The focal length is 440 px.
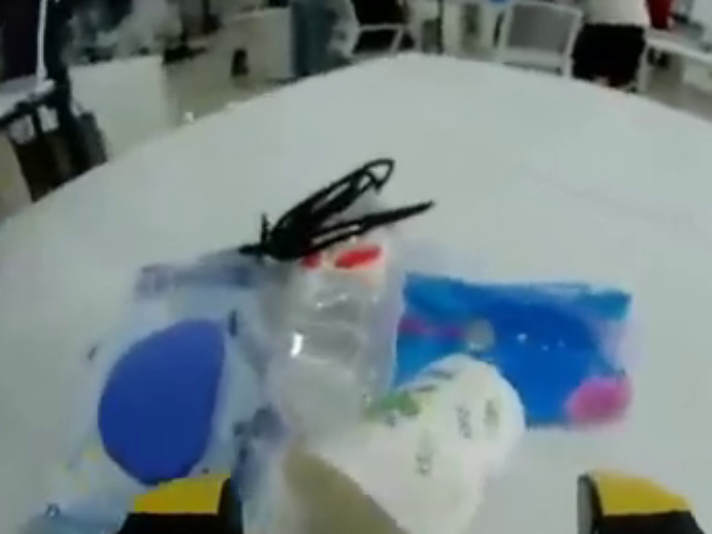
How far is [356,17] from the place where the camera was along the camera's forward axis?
2.480m

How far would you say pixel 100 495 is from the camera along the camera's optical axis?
16.7 centimetres

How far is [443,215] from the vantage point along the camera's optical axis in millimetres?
364

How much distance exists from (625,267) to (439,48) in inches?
139.42

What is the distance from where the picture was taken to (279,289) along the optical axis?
275 millimetres

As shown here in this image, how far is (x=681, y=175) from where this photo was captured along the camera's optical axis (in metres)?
0.431

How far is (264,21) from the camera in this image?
4.100 meters

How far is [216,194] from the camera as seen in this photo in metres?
0.430

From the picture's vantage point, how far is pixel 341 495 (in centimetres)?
12.1

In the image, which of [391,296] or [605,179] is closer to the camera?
[391,296]

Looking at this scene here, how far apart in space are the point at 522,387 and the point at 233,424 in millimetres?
147

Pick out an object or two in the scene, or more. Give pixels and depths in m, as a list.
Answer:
- blue disc [160,404]: 0.212 m
- paper cup [401,466]: 0.120 m
- blue packet [532,341]: 0.222 m

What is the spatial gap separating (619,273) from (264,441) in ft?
0.879

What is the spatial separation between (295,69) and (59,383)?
366.2 cm

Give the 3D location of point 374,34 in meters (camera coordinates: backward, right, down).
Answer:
(-2.559, 0.086, -1.499)

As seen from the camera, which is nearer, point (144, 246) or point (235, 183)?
point (144, 246)

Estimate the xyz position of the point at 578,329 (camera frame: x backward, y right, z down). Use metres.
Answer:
(-0.215, 0.119, 0.033)

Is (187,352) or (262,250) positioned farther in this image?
(262,250)
